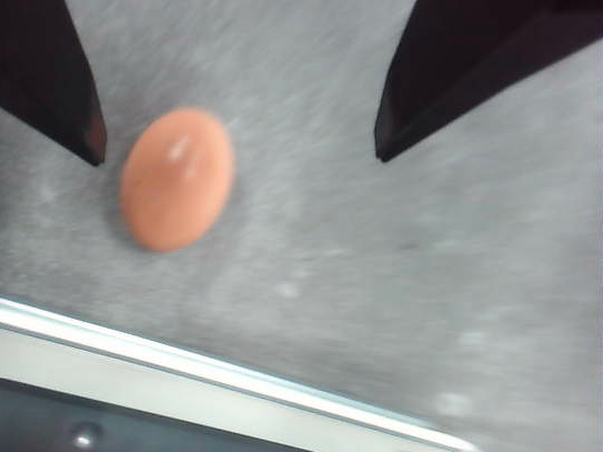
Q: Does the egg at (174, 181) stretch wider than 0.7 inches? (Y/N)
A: Y.
